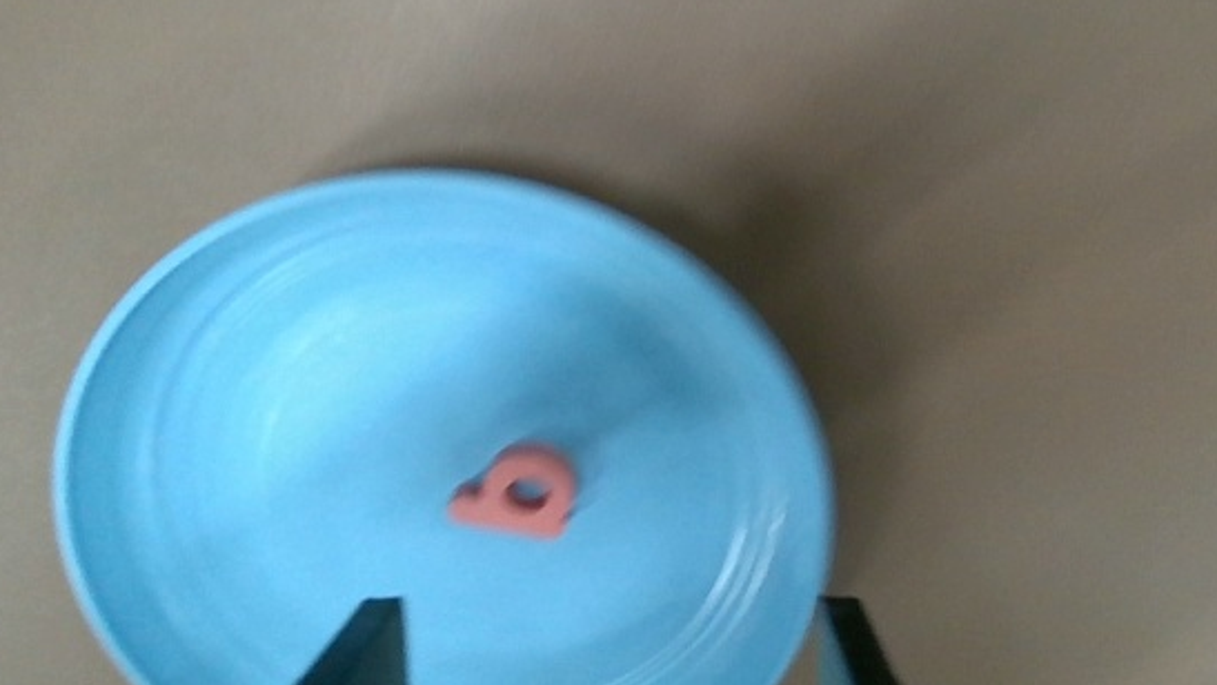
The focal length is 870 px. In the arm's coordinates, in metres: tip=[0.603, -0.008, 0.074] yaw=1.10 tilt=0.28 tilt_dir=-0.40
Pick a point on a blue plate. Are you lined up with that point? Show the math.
Blue plate: at (219, 430)
Spot straight below the gripper: (623, 438)
Offset right in the picture ≈ -0.107 m
Offset up in the picture ≈ 0.005 m
Picture right, in the arm's axes = (cos(yaw), sin(yaw)) = (cos(1.10), sin(1.10)) = (0.454, 0.891)
Picture up, in the arm's axes = (-sin(yaw), cos(yaw)) = (-0.891, 0.454)
Move = offset right × picture right + offset up × picture up = -0.107 × (0.454, 0.891) + 0.005 × (-0.891, 0.454) = (-0.053, -0.093) m
Goal = tip + move = (0.603, -0.008) + (-0.053, -0.093) = (0.550, -0.101) m
Distance to move = √((-0.053)² + (-0.093)²) = 0.107 m
Lined up (within 0.02 m)? 0.107 ≥ 0.02, so no
